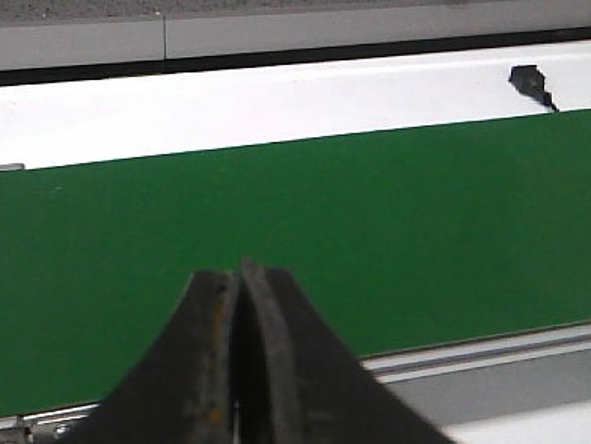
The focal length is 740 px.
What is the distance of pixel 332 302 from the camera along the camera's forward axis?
357 mm

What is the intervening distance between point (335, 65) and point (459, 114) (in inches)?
4.31

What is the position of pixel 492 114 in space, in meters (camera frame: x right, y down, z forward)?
(0.153, -0.085, 0.589)

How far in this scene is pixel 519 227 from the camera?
40.3 cm

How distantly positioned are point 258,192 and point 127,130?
6.94 inches

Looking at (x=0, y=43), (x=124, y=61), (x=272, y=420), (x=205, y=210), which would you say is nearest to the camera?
(x=272, y=420)

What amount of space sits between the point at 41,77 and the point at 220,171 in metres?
0.24

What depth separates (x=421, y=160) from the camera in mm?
435

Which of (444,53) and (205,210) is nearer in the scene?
(205,210)

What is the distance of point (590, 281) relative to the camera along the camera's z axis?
38.1 cm

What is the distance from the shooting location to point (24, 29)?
0.54 metres

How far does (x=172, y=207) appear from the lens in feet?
1.28

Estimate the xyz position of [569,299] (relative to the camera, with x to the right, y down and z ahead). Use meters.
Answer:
(0.129, 0.036, 0.371)

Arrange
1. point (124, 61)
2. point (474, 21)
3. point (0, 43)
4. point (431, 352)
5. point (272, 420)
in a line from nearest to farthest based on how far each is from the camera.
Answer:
point (272, 420) < point (431, 352) < point (0, 43) < point (124, 61) < point (474, 21)

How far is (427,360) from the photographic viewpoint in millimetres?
345

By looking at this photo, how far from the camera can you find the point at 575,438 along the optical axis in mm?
399

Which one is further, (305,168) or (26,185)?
(305,168)

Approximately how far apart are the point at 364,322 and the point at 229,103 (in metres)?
0.27

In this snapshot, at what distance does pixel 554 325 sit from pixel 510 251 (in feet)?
0.15

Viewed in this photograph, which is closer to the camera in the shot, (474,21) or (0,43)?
(0,43)

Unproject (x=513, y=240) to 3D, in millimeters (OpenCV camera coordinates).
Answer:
(111, 9, 395)

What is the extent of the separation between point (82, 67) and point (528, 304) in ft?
1.26

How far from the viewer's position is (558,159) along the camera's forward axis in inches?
17.54
